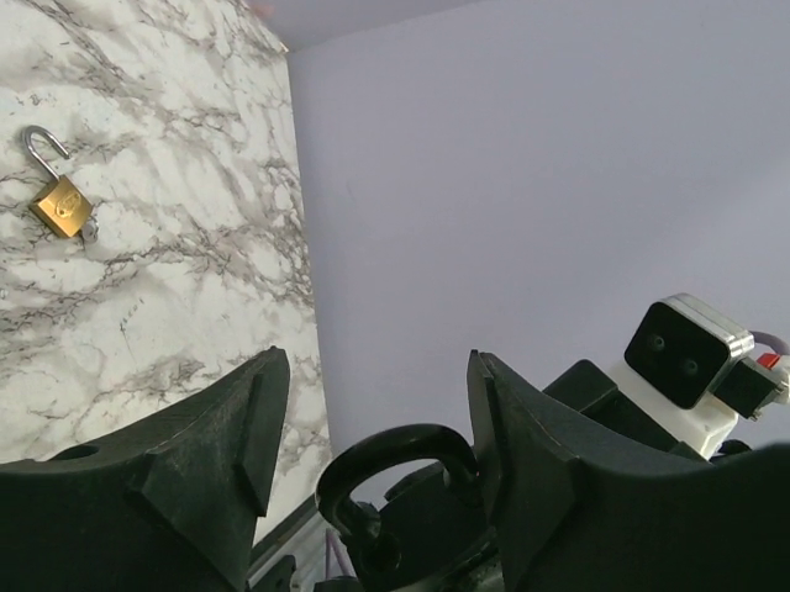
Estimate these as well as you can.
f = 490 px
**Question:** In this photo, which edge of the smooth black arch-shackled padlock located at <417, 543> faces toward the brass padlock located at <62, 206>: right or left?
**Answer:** Left.

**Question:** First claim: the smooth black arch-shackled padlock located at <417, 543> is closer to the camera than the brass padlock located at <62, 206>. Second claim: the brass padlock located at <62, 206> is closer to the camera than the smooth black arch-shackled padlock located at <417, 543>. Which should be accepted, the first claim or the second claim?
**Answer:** The first claim.

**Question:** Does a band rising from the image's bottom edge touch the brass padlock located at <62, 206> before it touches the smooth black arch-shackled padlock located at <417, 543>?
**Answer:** No.

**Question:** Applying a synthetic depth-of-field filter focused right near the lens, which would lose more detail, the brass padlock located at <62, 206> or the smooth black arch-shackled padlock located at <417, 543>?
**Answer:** The brass padlock.

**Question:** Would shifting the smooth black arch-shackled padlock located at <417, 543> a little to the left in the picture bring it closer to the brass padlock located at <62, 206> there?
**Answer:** Yes.

